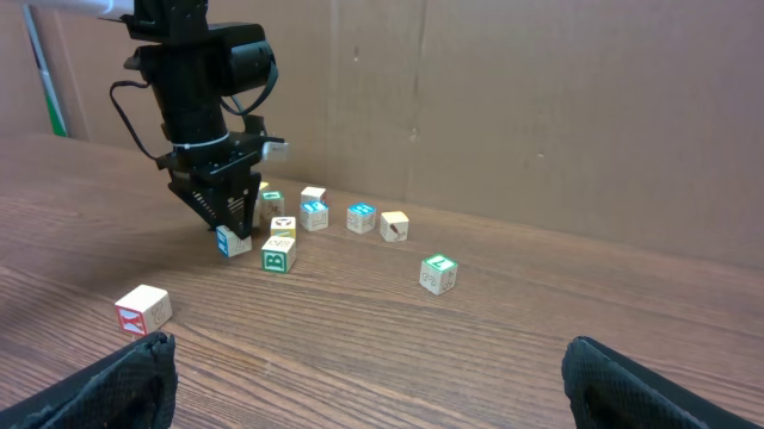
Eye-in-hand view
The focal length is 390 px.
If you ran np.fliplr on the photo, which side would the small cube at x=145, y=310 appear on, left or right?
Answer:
Right
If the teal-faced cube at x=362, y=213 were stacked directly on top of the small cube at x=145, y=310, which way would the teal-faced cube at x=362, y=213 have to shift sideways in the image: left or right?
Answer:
Left
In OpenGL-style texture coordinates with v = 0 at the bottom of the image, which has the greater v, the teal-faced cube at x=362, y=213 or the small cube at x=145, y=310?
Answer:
The teal-faced cube
